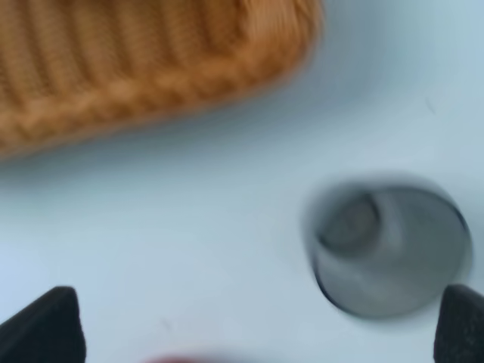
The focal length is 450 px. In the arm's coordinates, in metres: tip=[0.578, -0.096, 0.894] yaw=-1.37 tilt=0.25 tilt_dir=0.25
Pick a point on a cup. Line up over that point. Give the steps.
Cup: at (389, 250)
Going straight down, the gripper lands at: (249, 193)
Gap right in the picture ≈ 0.092 m
Gap up in the picture ≈ -0.038 m
Picture right, in the arm's axes = (cos(yaw), sin(yaw)) = (cos(-1.37), sin(-1.37)) = (0.199, -0.980)
Picture up, in the arm's axes = (-sin(yaw), cos(yaw)) = (0.980, 0.199)
Move = gap right × picture right + gap up × picture up = 0.092 × (0.199, -0.980) + (-0.038) × (0.980, 0.199) = (-0.019, -0.098) m
Goal = tip + move = (0.578, -0.096) + (-0.019, -0.098) = (0.559, -0.194) m
Distance to move = √((-0.019)² + (-0.098)²) = 0.100 m
Lined up before moving (within 0.02 m)? 0.100 ≥ 0.02, so no
